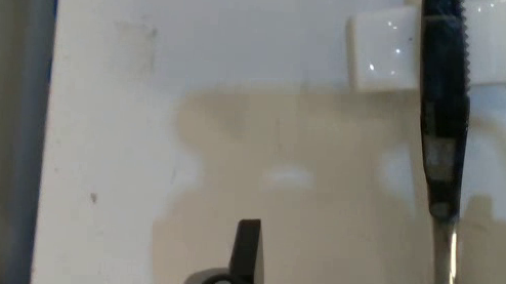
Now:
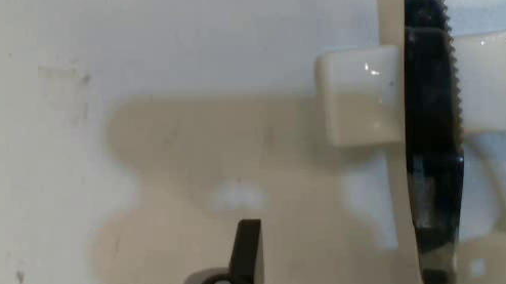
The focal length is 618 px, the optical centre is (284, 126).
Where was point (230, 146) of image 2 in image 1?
[272, 92]
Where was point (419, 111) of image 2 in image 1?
[432, 62]
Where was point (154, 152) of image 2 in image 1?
[208, 95]
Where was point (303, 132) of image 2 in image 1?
[334, 82]
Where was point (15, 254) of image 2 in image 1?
[92, 178]
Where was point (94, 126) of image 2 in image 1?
[159, 72]
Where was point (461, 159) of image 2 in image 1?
[467, 104]
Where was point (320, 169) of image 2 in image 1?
[347, 114]
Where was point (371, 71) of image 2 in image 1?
[393, 26]
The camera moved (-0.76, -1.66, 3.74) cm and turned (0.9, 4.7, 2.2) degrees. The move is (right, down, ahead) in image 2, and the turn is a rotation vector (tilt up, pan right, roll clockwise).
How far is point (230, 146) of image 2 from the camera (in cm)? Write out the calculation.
Match in image 1: (272, 92)
Lens distortion: small
With the camera's turn undone = (272, 92) rotated by (-0.9, -4.7, -2.2) degrees = (220, 103)
Shift in y = 103 − 146 = -43 px
Pixels from centre = 103 − 126 = -23 px
Depth = (focal length × move down − pixels from centre × move ahead) / shift = (618 × (-1.66) − (-23) × 3.74) / (-43) = (-1025.88 − (-86.02)) / (-43) = -939.86 / (-43) = 21.9 cm
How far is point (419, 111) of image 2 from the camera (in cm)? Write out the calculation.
Match in image 1: (432, 62)
Lens distortion: small
With the camera's turn undone = (432, 62) rotated by (-0.9, -4.7, -2.2) degrees = (377, 68)
Shift in y = 68 − 111 = -43 px
Pixels from centre = 68 − 126 = -58 px
Depth = (focal length × move down − pixels from centre × move ahead) / shift = (618 × (-1.66) − (-58) × 3.74) / (-43) = (-1025.88 − (-216.92)) / (-43) = -808.96 / (-43) = 18.8 cm
